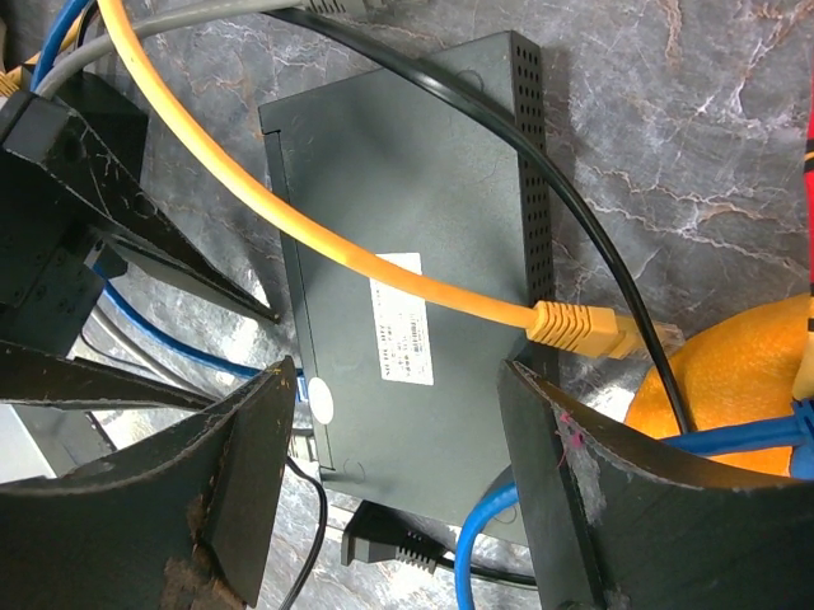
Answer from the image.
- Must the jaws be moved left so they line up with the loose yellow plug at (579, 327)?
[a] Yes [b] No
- [b]
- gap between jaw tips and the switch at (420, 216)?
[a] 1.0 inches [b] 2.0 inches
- [b]
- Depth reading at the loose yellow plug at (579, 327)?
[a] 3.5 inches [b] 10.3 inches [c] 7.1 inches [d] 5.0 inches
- [d]
